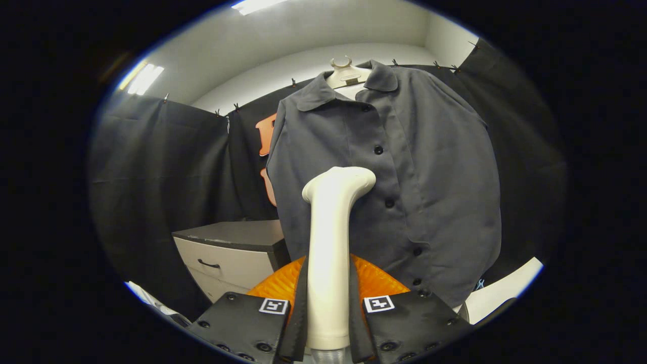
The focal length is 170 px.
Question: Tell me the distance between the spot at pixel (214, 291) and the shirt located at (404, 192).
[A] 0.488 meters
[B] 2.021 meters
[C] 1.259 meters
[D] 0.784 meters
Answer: D

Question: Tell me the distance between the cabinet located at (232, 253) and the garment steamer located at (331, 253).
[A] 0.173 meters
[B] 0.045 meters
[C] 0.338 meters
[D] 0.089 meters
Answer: C

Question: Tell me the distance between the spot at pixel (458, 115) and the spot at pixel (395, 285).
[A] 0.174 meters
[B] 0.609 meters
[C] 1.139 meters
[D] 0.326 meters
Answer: D

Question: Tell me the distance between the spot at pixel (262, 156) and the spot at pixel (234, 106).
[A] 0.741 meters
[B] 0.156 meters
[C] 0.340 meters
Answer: A

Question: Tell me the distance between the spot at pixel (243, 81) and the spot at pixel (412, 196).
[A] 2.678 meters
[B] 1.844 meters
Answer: A

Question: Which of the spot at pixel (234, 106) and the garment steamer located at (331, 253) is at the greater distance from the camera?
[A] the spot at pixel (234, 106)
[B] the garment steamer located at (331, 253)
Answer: A

